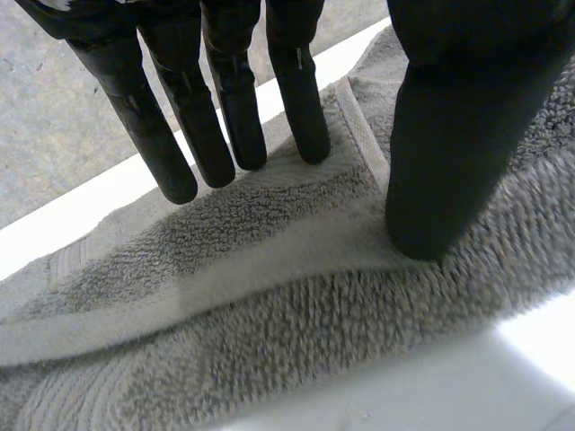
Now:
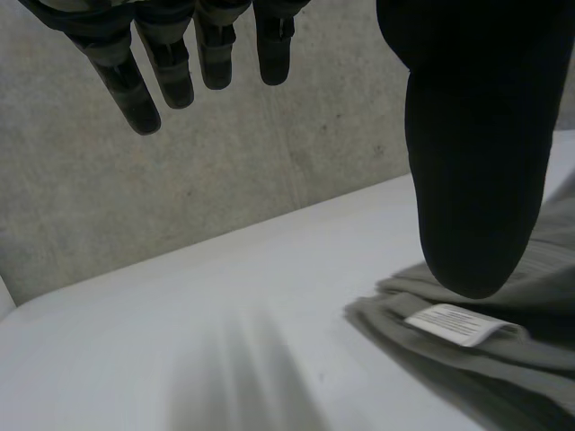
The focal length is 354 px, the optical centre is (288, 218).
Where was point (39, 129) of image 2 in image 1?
out of view
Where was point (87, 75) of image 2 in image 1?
out of view
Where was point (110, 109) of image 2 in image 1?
out of view
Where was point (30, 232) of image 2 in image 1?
out of view
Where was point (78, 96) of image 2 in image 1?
out of view
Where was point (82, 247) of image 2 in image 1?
out of view
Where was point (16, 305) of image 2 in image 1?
out of view
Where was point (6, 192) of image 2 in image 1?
out of view
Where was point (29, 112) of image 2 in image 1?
out of view
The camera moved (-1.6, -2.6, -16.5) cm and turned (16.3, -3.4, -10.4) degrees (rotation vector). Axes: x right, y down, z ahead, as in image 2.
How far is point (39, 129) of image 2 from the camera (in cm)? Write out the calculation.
Match in image 1: out of view, so can't triangulate
Estimated depth ≈ 60.9 cm
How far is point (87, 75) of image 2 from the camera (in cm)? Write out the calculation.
Match in image 1: out of view, so can't triangulate
Estimated depth ≈ 61.4 cm
